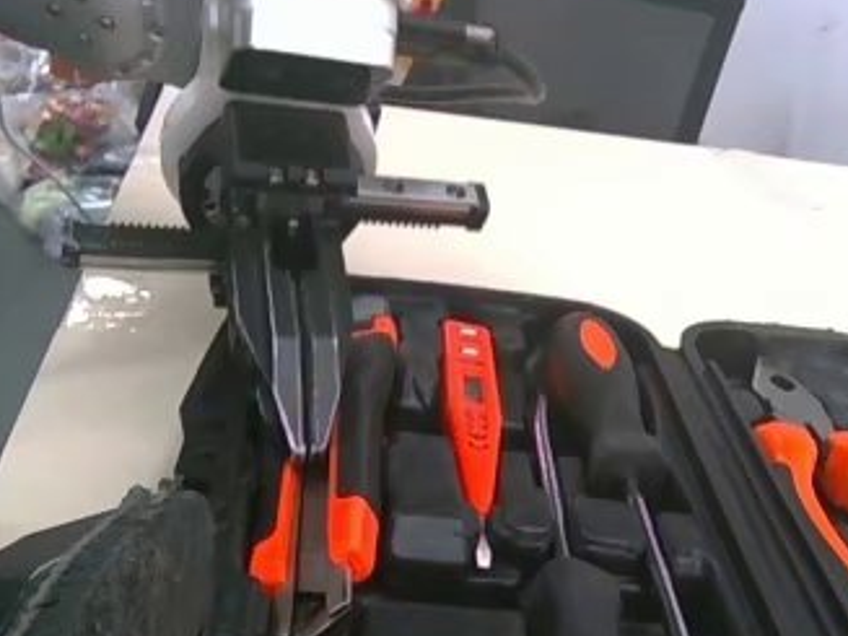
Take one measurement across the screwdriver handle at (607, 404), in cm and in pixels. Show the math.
Actual span ≈ 2.3 cm
Endpoints: (569, 417), (638, 394)
Span in pixels = √((638 - 569)² + (417 - 394)²) = 73 px
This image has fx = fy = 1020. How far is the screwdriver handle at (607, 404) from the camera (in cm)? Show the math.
Distance = focal length × actual span / span in pixels = 1020 × 2.3 / 73 = 32.1 cm
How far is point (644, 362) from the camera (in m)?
0.357
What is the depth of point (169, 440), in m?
0.303
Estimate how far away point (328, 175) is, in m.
0.294
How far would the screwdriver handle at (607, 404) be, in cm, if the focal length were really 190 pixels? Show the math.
Distance = focal length × actual span / span in pixels = 190 × 2.3 / 73 = 6.0 cm
